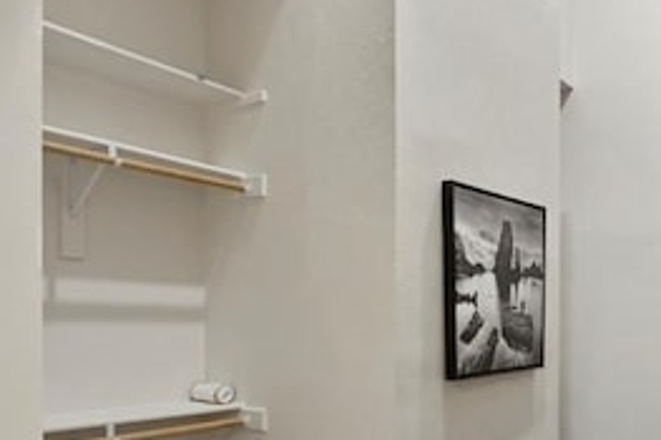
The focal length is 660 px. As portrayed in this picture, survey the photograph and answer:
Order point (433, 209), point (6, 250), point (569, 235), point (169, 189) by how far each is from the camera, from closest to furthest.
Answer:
point (6, 250) < point (433, 209) < point (169, 189) < point (569, 235)

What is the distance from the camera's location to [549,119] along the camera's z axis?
303 centimetres

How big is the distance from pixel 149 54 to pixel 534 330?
1.91 metres

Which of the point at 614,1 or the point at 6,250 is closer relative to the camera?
the point at 6,250

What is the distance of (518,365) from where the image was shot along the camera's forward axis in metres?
2.64

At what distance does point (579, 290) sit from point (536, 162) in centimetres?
131

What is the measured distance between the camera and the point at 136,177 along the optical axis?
2.78 m

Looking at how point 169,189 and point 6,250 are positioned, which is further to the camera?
point 169,189

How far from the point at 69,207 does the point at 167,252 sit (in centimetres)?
40

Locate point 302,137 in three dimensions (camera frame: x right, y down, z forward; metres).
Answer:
(-0.07, -0.29, 2.59)

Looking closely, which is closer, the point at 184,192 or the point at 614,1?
the point at 184,192

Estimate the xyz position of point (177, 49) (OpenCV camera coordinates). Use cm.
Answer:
(-57, -66, 301)

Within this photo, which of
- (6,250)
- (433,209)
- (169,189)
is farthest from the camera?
(169,189)

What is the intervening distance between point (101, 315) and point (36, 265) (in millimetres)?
1149

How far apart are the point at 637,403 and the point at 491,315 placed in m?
1.65

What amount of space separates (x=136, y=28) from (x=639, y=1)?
2.78 meters

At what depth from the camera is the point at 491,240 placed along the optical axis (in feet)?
8.45

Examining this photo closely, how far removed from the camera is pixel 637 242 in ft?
11.9

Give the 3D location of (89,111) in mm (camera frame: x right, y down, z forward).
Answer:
(-813, -357, 2692)

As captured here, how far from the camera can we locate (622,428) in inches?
140

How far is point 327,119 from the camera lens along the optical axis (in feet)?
8.21

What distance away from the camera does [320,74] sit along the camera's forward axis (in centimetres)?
255

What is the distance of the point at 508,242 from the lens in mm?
2666
